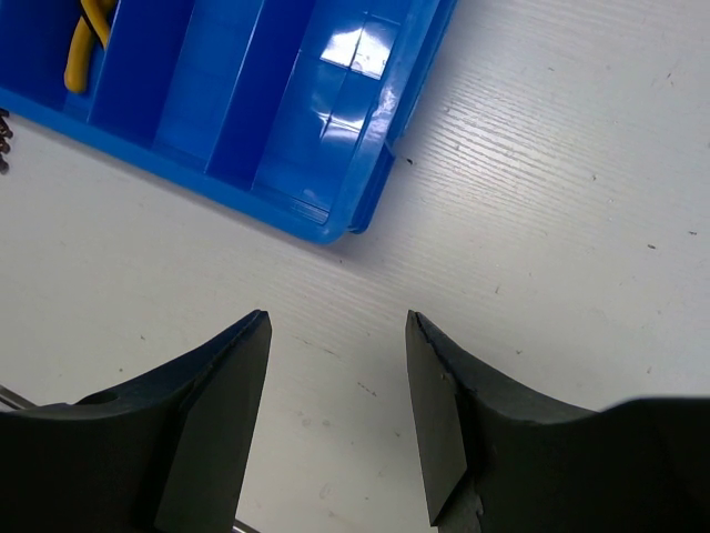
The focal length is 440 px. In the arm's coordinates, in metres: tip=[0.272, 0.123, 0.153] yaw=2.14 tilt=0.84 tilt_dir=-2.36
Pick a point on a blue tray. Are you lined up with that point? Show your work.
Blue tray: pixel (270, 106)
Where the gripper would land, going straight down: (394, 283)
Offset right in the image ≈ -0.080 m
Offset up in the image ≈ 0.114 m
Image right, in the arm's axes = (cos(yaw), sin(yaw)) = (cos(2.14), sin(2.14)) = (-0.539, 0.842)
Image up, in the arm's axes = (-sin(yaw), cos(yaw)) = (-0.842, -0.539)
Move = offset right × image right + offset up × image up = -0.080 × (-0.539, 0.842) + 0.114 × (-0.842, -0.539) = (-0.053, -0.129) m
Goal = tip + move = (0.272, 0.123) + (-0.053, -0.129) = (0.219, -0.006) m
Length of the move = √((-0.053)² + (-0.129)²) = 0.139 m
Lined up (within 0.02 m)? 0.139 ≥ 0.02, so no
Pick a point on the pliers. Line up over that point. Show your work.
Pliers: pixel (92, 27)
Where the gripper would land, going straight down: (394, 283)
Offset right in the image ≈ -0.205 m
Offset up in the image ≈ 0.170 m
Image right, in the arm's axes = (cos(yaw), sin(yaw)) = (cos(2.14), sin(2.14)) = (-0.539, 0.842)
Image up, in the arm's axes = (-sin(yaw), cos(yaw)) = (-0.842, -0.539)
Move = offset right × image right + offset up × image up = -0.205 × (-0.539, 0.842) + 0.170 × (-0.842, -0.539) = (-0.033, -0.264) m
Goal = tip + move = (0.272, 0.123) + (-0.033, -0.264) = (0.239, -0.141) m
Length of the move = √((-0.033)² + (-0.264)²) = 0.266 m
Lined up already (within 0.02 m)? 0.266 ≥ 0.02, so no
